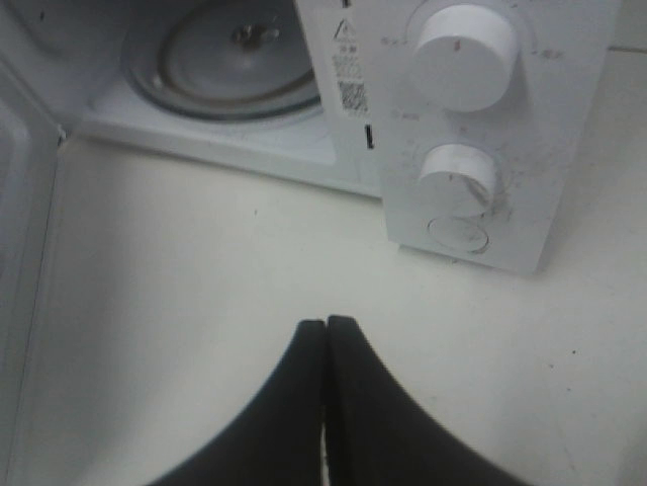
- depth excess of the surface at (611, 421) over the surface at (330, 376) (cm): 18
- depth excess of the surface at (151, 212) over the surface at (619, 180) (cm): 6
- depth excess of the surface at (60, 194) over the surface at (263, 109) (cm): 6
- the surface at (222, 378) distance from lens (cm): 33
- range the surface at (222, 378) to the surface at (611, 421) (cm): 23
